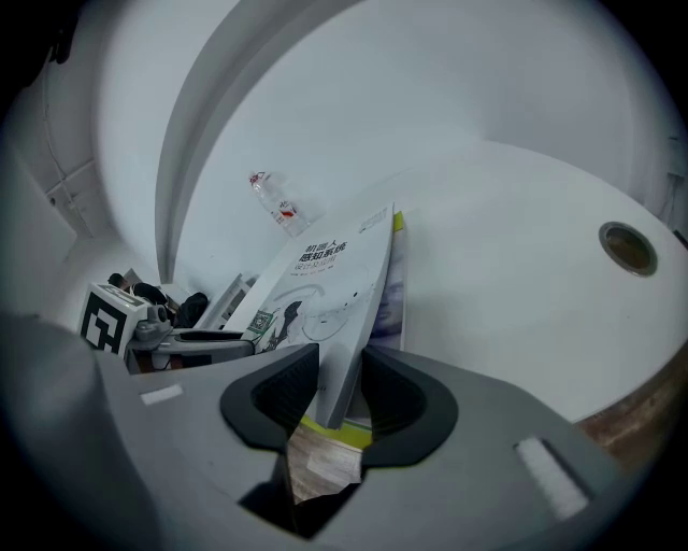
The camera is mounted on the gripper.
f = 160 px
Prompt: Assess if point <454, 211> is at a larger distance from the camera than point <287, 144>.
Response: No.

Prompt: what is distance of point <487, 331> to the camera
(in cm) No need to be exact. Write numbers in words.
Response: Eight centimetres.

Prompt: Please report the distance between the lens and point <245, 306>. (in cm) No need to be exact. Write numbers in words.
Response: Thirty-seven centimetres.

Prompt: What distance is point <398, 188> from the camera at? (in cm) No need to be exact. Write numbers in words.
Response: Thirty-six centimetres.

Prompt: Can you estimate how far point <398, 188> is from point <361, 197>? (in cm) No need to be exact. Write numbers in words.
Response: Fourteen centimetres.

